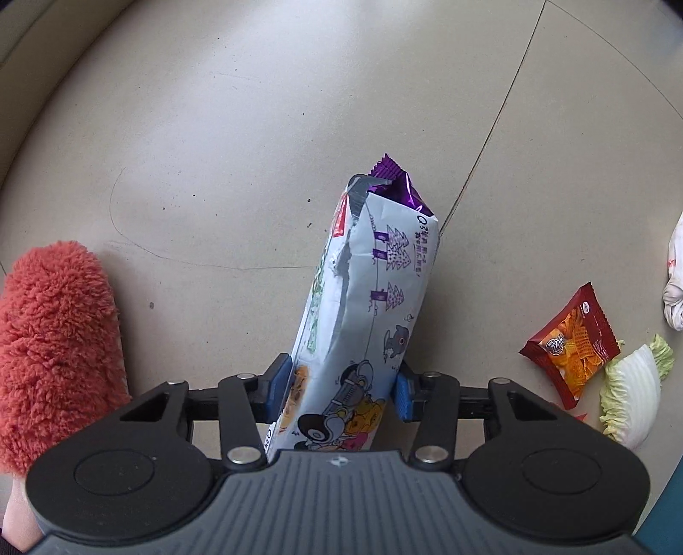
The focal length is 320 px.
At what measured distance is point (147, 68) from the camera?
0.184 meters

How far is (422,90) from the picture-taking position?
0.174 metres

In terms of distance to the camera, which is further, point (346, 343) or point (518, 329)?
point (518, 329)

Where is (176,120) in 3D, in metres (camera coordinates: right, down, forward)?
(-0.114, -0.112, 0.178)

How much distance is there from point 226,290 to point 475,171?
15.8 centimetres

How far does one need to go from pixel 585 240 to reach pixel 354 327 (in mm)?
170

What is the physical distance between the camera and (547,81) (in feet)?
0.568

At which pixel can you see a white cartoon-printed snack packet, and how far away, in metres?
[363,299], 0.106 metres

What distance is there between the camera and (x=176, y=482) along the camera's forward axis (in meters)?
0.047

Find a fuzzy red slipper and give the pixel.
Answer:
(55, 333)

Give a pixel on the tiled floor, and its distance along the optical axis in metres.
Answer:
(213, 128), 0.176 metres

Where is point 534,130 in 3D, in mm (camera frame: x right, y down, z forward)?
(129, -103, 170)

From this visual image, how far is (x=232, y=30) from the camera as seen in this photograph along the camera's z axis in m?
0.184

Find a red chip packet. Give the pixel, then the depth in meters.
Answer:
[570,341], 0.152 meters

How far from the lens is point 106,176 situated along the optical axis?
0.579 feet

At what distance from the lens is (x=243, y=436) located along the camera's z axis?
0.066 m

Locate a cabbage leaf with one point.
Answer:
(636, 380)

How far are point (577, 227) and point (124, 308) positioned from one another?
0.967ft

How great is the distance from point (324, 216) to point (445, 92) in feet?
0.381

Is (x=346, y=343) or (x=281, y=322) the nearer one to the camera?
(x=346, y=343)

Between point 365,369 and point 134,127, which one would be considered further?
point 134,127

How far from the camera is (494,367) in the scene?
0.525 ft
